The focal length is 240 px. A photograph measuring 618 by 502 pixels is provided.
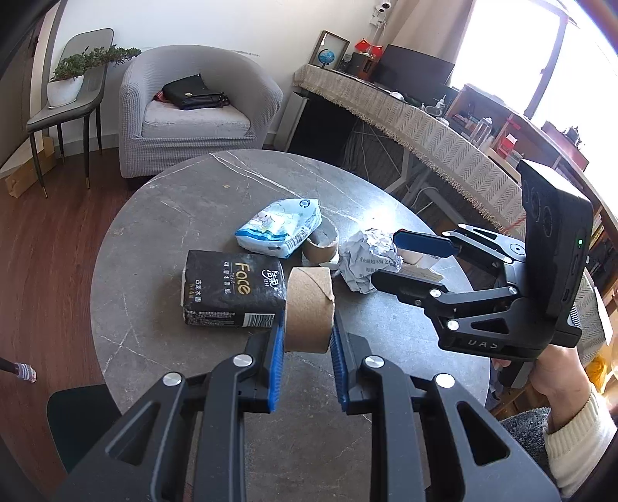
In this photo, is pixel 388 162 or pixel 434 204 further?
pixel 388 162

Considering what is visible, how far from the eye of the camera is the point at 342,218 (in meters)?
0.308

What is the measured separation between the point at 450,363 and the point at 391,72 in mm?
1740

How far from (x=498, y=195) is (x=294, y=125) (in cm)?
127.0

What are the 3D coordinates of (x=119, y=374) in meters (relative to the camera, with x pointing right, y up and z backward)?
(-0.119, -0.075, -0.101)

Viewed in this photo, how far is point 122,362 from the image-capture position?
107 millimetres

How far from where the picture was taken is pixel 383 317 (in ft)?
0.710

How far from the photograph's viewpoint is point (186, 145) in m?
0.815

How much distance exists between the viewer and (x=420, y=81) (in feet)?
3.386

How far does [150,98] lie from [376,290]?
1.304 meters

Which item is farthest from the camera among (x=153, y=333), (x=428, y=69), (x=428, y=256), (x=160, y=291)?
(x=428, y=69)

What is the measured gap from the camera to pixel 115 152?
39.72 inches

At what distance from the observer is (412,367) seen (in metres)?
0.186

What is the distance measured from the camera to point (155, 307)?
0.143 meters

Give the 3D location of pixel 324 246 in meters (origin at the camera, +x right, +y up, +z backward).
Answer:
(0.016, 0.008, -0.214)

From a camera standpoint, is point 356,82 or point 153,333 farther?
point 356,82

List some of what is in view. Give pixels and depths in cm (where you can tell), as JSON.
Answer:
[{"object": "black tissue pack", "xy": [231, 289], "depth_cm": 15.0}, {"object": "round grey marble table", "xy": [185, 200], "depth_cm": 22.5}, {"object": "paper ball", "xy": [367, 262], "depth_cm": 19.9}, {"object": "cloth-covered desk", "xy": [425, 127], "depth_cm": 77.3}, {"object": "blue-white tissue pack", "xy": [282, 228], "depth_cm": 20.6}, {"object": "brown cardboard ring", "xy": [309, 312]}]

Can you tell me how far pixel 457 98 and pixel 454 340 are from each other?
1281 mm
